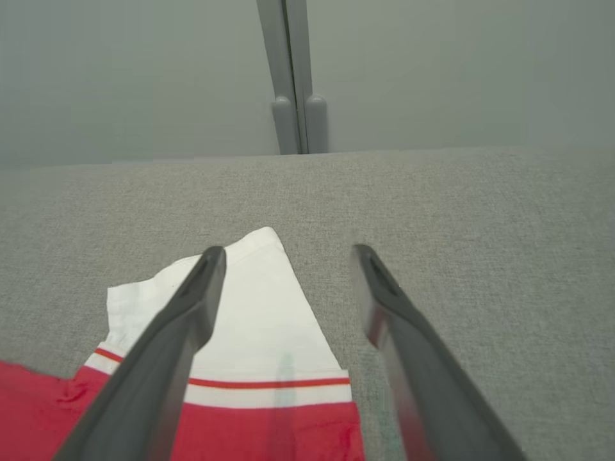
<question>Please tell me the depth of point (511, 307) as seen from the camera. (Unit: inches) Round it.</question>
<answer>about 8 inches</answer>
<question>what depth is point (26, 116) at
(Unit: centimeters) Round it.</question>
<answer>about 66 centimeters</answer>
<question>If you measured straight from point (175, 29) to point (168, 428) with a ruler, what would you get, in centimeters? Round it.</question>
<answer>about 62 centimeters</answer>
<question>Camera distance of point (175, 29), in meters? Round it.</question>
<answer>about 0.51 meters</answer>
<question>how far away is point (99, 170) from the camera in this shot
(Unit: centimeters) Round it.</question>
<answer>about 34 centimeters</answer>
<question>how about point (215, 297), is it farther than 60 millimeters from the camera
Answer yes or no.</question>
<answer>yes</answer>
